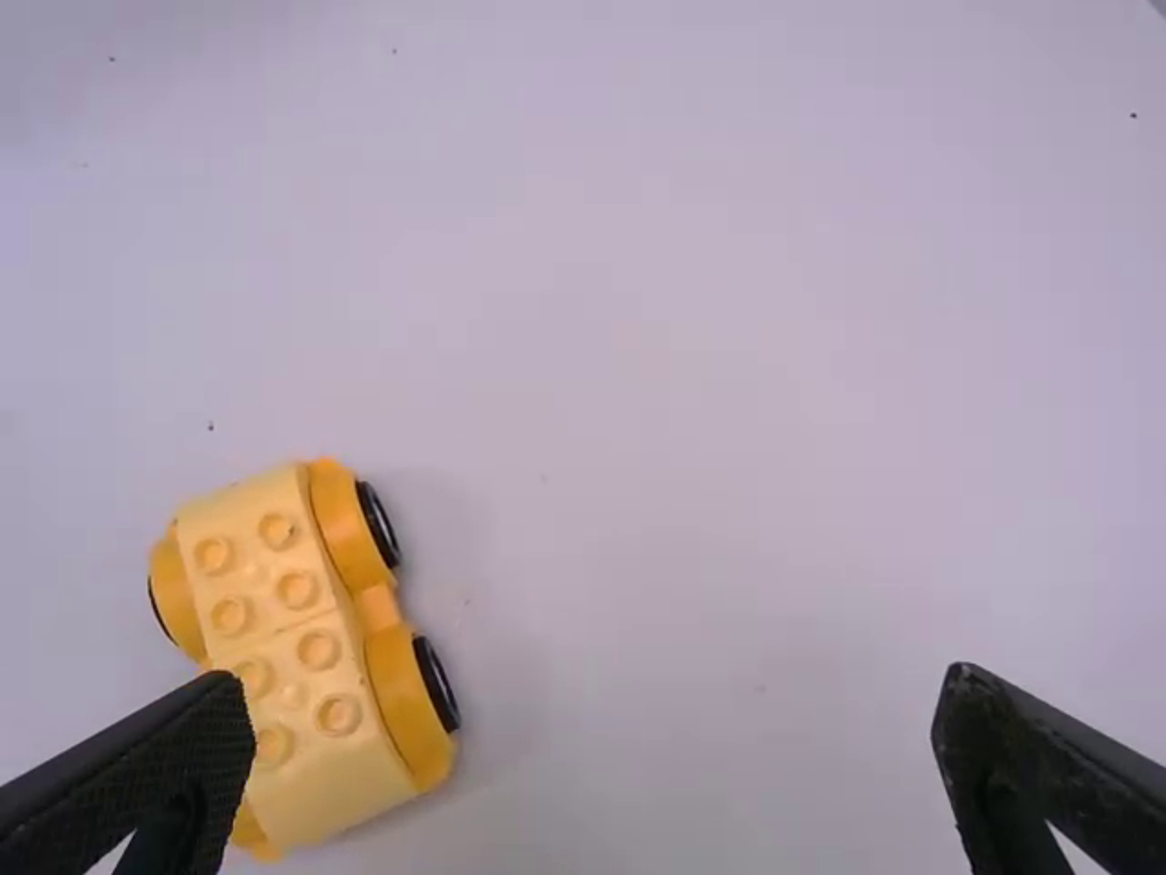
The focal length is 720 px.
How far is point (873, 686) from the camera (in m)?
0.210
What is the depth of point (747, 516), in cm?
22.7
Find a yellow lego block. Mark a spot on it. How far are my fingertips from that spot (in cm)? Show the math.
Where the fingertips would meet: at (590, 708), depth ≈ 9.5 cm
Yellow lego block: at (274, 582), depth ≈ 17.1 cm
Ahead = object depth − fingertip depth = 17.1 − 9.5 = 7.6 cm
Right of the fingertips ≈ -7.5 cm
Down from the fingertips ≈ -0.2 cm
Distance = √(ahead² + right² + down²) = √(7.6² + (-7.5)² + (-0.2)²) = 10.7 cm
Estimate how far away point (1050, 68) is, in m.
0.309
